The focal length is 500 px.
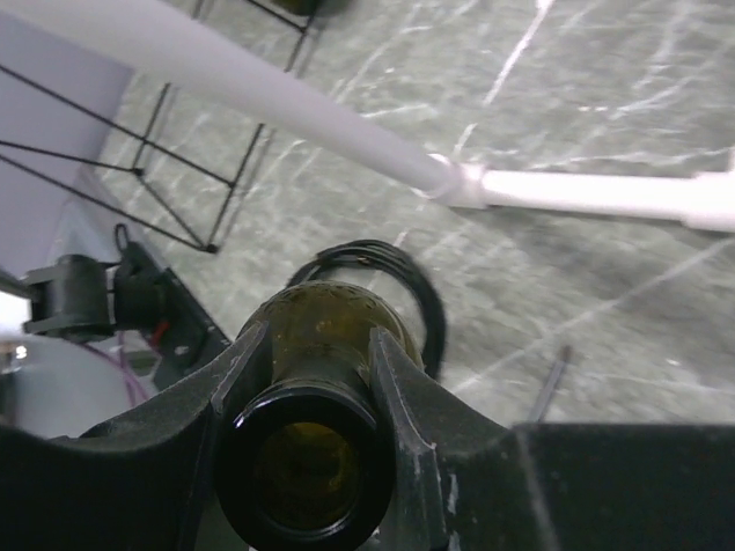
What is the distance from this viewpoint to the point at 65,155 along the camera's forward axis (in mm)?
707

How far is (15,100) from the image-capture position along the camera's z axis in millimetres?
625

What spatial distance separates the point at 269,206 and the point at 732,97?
388mm

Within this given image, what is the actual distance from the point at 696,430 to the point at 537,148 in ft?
1.220

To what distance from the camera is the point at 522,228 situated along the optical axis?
1.243ft

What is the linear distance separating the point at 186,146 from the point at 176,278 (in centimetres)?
16.3

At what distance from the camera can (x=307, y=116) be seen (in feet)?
0.774

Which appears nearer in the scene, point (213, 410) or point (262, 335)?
point (213, 410)

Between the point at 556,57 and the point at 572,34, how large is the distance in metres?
0.018

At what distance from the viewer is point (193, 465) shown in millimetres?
74

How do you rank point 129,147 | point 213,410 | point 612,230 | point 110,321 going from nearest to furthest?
1. point 213,410
2. point 612,230
3. point 110,321
4. point 129,147

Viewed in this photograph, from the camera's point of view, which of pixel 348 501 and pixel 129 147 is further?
pixel 129 147

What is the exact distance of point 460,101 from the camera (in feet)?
1.350

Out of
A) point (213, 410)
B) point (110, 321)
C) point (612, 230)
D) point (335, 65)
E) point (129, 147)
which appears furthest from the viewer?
point (129, 147)

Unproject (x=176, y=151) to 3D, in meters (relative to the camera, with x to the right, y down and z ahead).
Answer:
(-0.241, -0.157, 0.619)

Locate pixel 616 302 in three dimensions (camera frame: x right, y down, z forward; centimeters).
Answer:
(16.5, 1.8, 34.3)

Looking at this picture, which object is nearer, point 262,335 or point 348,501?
point 348,501

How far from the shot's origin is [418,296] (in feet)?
1.352

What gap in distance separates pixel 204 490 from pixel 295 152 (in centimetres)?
45.9

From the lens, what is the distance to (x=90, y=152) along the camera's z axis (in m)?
0.734

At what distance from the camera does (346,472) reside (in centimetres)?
10.1

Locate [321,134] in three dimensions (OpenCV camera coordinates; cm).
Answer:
(-2.4, -7.1, 25.4)

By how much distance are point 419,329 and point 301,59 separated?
0.301 meters
